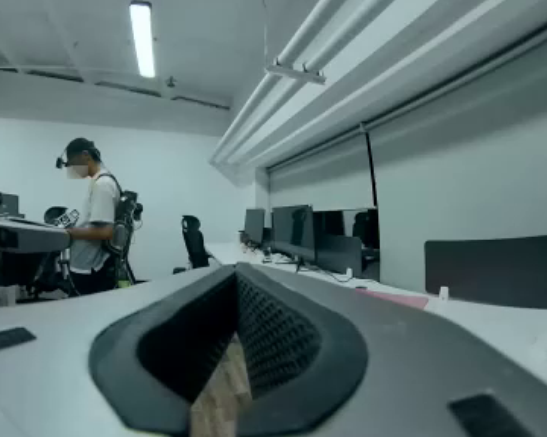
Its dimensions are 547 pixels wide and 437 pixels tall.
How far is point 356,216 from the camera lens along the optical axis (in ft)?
5.885

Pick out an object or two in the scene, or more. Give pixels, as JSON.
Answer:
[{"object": "mat", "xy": [395, 298]}]

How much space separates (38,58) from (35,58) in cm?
6.7

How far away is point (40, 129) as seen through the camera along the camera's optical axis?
2.365 metres

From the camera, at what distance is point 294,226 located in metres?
1.796

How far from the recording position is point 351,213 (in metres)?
1.836

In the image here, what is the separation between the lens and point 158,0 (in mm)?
1546

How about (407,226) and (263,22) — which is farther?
(263,22)

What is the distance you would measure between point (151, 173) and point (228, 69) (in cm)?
206.4

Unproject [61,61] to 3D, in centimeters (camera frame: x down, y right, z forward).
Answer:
(-235.4, -345.6, 215.8)

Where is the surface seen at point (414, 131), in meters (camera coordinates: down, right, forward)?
(-0.478, 0.875, 1.250)

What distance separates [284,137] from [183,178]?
1939mm

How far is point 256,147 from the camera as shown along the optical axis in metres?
2.846

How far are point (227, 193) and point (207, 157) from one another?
71.6 centimetres

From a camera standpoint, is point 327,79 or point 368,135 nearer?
point 327,79

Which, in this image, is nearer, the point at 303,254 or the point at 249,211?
the point at 303,254

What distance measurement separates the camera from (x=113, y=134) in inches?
116.62

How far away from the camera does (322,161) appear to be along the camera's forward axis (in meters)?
2.124
